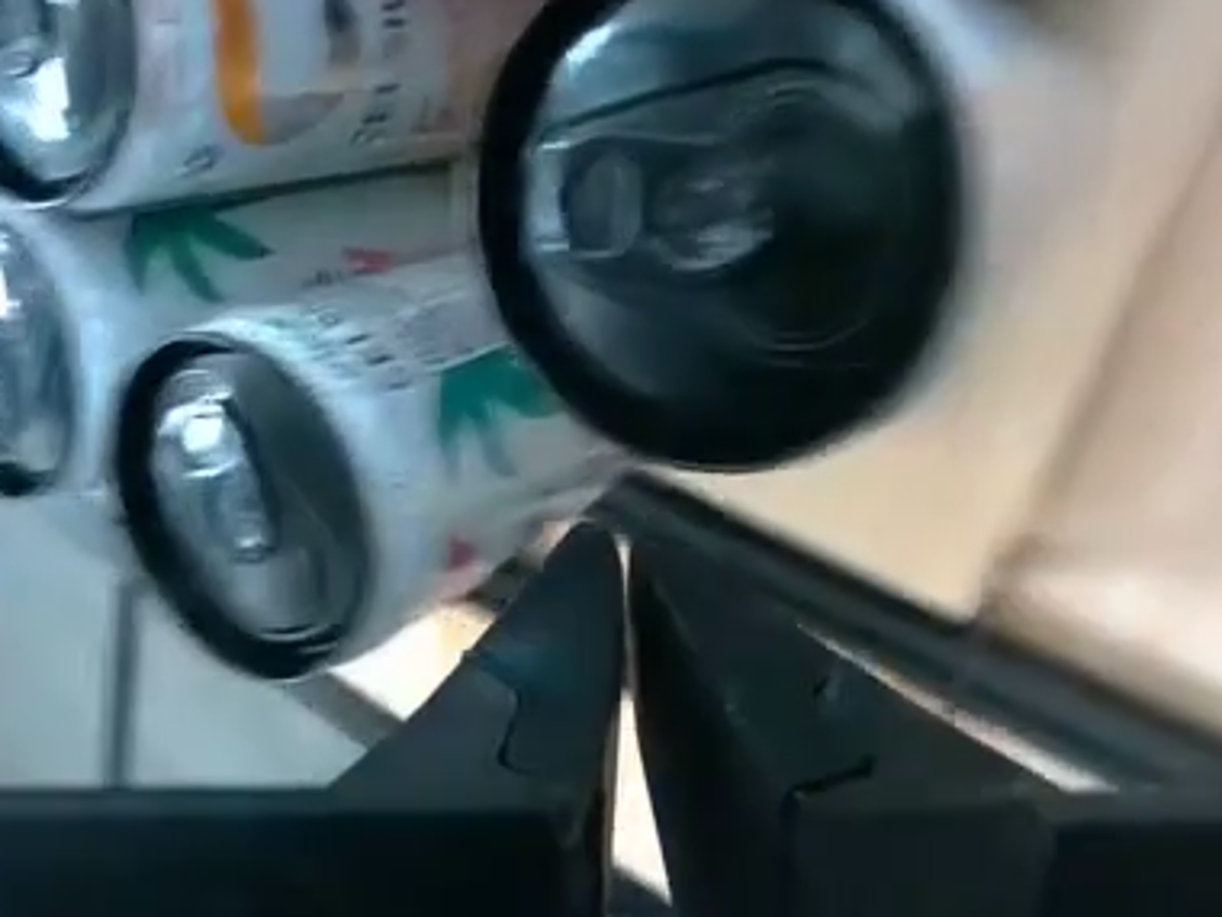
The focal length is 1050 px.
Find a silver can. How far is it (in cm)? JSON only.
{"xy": [358, 455], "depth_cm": 13.9}
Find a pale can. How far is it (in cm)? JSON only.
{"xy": [207, 27], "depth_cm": 14.7}
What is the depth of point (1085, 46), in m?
0.211
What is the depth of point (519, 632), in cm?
7.9
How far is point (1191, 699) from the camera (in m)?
0.276
